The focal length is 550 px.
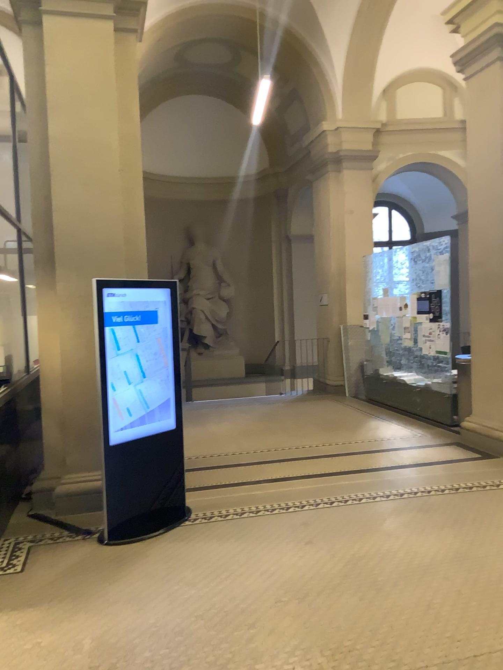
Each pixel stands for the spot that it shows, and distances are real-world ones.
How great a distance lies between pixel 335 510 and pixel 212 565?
123 centimetres

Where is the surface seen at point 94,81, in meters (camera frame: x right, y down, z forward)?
(-1.25, -1.98, 4.44)

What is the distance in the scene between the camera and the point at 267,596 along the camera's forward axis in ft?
9.82

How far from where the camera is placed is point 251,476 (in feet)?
16.4

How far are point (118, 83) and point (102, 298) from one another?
1.92 meters

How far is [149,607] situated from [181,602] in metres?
0.17

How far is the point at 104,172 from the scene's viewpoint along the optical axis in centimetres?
450

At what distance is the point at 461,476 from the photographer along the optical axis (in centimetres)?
477

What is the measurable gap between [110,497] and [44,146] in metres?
2.73

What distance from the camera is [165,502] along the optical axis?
13.5 ft

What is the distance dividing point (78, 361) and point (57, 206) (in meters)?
1.24

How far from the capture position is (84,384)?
4430 millimetres

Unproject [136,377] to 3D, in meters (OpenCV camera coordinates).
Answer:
(-0.84, 0.36, 4.09)

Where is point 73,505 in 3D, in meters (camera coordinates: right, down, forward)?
(-1.39, 1.39, 4.35)

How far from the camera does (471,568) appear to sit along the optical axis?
127 inches

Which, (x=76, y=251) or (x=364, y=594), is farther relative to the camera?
(x=76, y=251)

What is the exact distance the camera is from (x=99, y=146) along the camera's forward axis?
4469mm

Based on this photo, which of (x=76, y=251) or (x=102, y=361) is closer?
(x=102, y=361)

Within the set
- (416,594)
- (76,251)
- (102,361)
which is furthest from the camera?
(76,251)

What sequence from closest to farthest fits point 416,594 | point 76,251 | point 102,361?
point 416,594 < point 102,361 < point 76,251

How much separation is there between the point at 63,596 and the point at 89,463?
1.51 meters

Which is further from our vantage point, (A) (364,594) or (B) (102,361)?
(B) (102,361)

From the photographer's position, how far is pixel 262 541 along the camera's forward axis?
3699 mm
